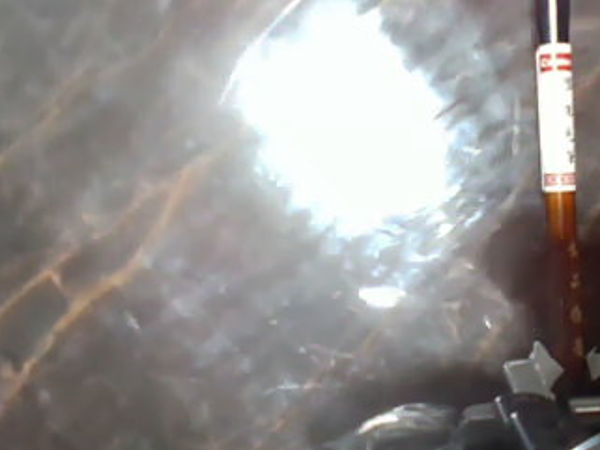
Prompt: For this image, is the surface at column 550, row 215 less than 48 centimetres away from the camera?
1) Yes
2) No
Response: 1) Yes

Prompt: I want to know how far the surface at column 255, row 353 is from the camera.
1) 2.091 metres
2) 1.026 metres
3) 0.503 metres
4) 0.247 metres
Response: 4) 0.247 metres

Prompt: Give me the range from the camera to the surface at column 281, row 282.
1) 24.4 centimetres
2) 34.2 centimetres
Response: 1) 24.4 centimetres

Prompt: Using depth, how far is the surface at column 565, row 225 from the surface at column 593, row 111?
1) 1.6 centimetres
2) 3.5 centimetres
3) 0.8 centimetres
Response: 2) 3.5 centimetres

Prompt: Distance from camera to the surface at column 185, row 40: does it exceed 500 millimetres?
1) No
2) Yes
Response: 1) No

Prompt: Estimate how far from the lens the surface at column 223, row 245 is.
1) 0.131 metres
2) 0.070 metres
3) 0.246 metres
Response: 3) 0.246 metres

